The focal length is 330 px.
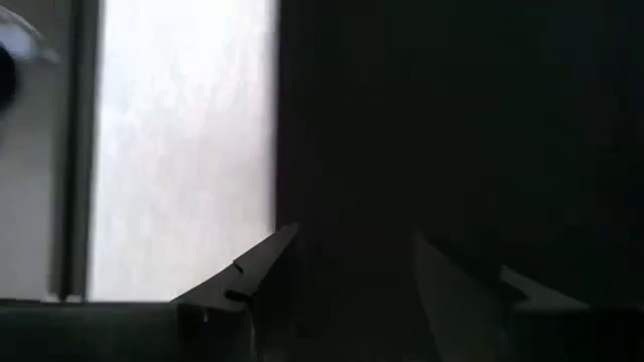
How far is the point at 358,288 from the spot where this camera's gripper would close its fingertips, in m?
0.078

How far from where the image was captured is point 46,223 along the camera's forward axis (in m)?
0.167

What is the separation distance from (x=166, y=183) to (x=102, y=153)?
0.034 m

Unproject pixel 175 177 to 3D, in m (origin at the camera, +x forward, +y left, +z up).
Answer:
(0.167, 0.076, 0.002)

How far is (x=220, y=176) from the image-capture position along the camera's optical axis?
6.72 inches

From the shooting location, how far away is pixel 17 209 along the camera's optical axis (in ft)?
0.548

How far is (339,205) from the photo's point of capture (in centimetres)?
17.5

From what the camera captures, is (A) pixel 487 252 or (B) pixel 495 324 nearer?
(B) pixel 495 324

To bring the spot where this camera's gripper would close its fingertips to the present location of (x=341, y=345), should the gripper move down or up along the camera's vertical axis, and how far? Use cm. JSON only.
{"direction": "down", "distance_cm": 7.1}

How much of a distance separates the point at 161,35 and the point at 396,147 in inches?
5.23

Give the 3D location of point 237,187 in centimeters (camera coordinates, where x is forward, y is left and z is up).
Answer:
(17.2, 4.5, -0.3)

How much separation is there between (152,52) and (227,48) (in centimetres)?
3.7

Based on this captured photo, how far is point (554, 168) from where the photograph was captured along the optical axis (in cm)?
17.6

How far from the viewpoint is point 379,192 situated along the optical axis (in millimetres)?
176

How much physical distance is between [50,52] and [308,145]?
137 millimetres

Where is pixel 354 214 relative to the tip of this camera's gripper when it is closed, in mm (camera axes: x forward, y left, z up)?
(66, -6, 1)

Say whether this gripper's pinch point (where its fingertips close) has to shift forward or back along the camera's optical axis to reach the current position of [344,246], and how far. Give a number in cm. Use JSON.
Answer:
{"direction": "forward", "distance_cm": 6.6}

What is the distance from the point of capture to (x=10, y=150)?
165 millimetres

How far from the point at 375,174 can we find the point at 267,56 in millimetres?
85

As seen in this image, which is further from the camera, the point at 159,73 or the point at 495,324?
the point at 159,73

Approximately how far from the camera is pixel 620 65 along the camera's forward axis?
0.582 ft

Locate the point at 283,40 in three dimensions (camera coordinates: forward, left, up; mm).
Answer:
(171, 21, 75)

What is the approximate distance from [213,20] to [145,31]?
0.110 ft

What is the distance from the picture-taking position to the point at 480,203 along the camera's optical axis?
0.578 feet
